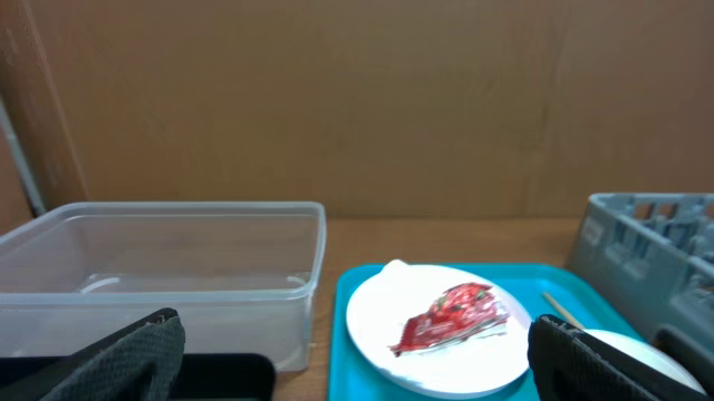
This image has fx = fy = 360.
Right or left: which way to slide the gripper toward the wooden chopstick near column 556, row 305?
Answer: Right
How far does the hand have to reach forward to get level with the wooden chopstick near column 556, row 305, in centimeters? No need to be exact.
Answer: Approximately 25 cm
